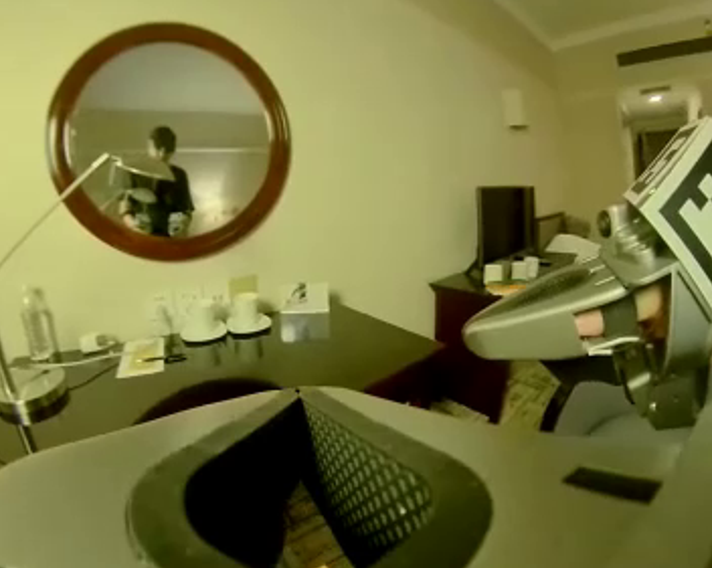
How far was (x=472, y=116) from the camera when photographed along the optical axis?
68.22 inches

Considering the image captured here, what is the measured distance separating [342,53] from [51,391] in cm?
152.3

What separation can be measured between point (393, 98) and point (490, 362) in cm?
134.4

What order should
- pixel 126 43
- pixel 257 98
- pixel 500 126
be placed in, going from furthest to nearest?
1. pixel 500 126
2. pixel 257 98
3. pixel 126 43

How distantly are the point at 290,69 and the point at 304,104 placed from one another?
0.477ft

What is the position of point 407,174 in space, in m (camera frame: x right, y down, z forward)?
(0.259, -0.514, 1.424)

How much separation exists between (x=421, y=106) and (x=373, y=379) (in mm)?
1372

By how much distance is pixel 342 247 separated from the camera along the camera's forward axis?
4.091 feet

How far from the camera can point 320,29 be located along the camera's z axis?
3.309 ft

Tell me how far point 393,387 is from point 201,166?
2.772 ft

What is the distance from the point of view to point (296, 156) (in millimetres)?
1047

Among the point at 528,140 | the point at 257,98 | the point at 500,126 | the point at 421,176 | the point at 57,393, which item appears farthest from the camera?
the point at 528,140

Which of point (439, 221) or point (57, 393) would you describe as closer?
point (57, 393)

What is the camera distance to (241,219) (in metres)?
0.952

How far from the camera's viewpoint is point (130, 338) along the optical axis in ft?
2.605

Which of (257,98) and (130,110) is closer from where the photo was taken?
(130,110)

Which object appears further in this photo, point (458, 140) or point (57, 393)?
point (458, 140)

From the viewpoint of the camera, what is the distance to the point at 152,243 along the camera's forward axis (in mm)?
784

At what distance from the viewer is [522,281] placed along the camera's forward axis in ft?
4.478

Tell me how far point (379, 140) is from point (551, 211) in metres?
2.292

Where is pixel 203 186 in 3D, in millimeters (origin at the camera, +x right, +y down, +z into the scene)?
(-480, -305, 857)

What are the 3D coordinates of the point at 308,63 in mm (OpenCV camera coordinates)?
(-155, -859, 1005)

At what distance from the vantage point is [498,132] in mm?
1969
